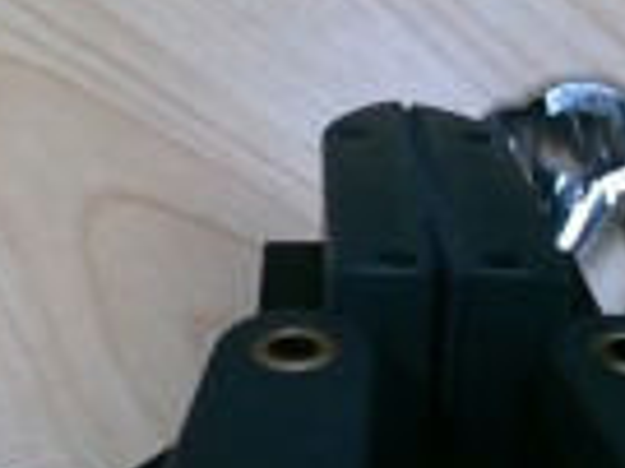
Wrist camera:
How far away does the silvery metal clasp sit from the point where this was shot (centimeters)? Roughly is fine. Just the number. 10
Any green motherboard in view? No.
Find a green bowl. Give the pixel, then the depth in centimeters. Not visible.
